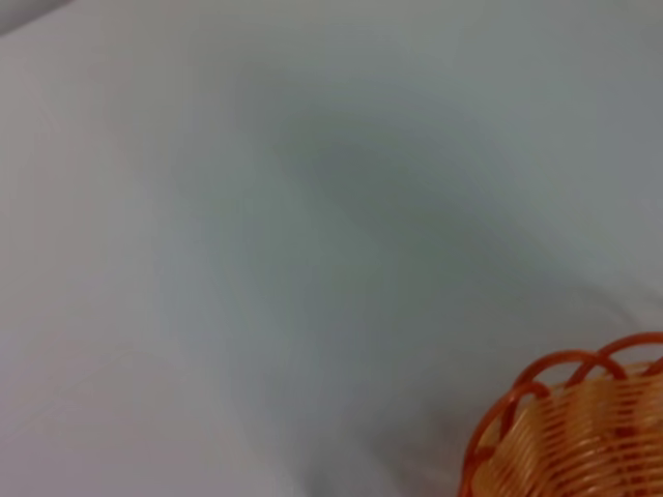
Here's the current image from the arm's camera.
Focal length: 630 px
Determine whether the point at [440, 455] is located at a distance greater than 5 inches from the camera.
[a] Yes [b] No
a

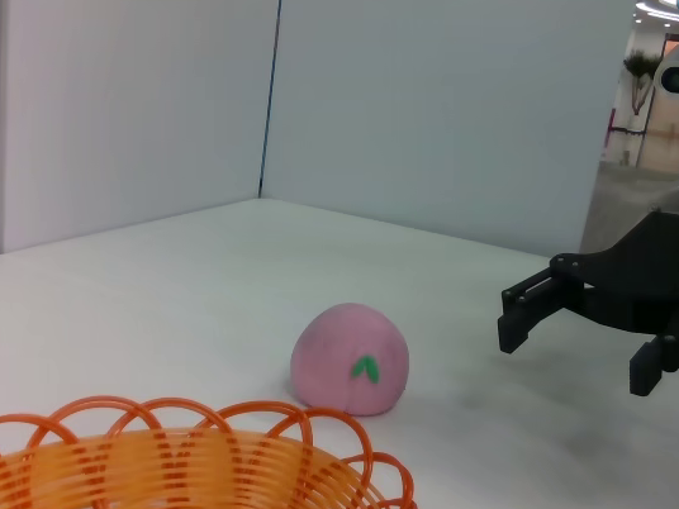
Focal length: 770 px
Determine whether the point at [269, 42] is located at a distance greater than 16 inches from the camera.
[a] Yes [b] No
a

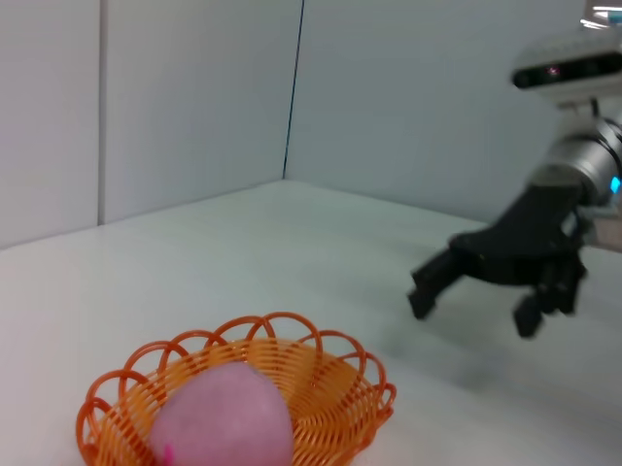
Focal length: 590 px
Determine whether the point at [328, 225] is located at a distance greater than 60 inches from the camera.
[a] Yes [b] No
b

